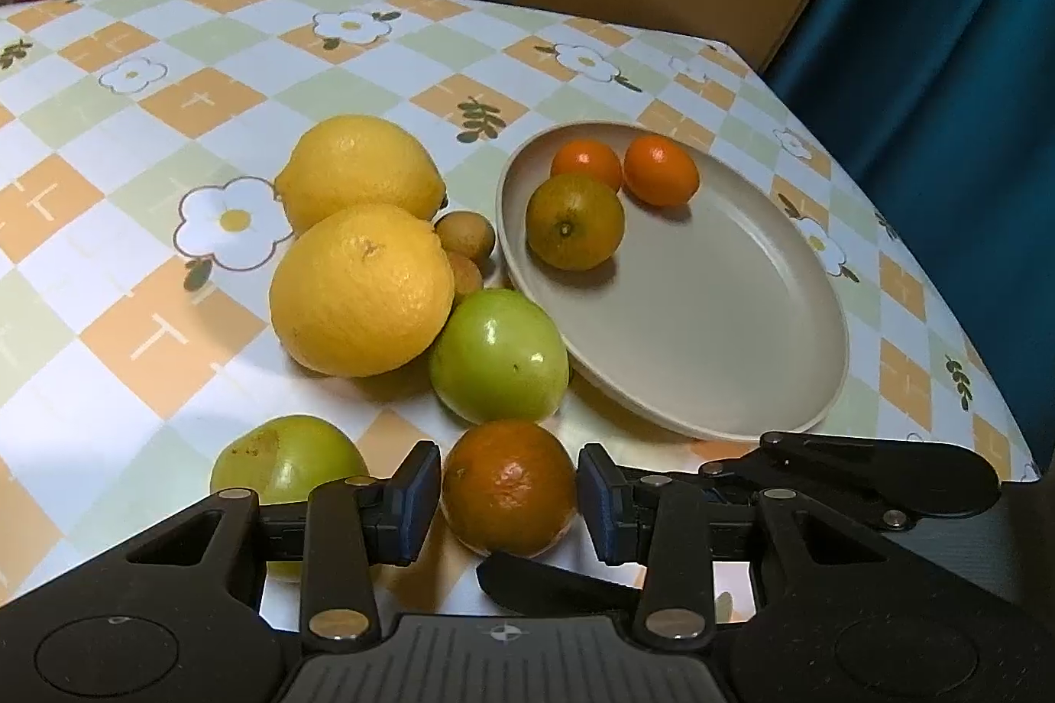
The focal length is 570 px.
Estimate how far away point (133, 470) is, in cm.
15.4
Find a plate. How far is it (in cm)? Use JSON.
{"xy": [711, 323], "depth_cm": 27.0}
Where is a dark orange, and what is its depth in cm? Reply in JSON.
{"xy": [508, 488], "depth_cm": 14.7}
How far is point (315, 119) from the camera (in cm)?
27.9
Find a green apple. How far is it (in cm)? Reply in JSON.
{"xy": [284, 461], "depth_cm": 13.6}
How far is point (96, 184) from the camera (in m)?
0.21
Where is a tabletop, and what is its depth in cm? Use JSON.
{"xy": [100, 277], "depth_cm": 18.8}
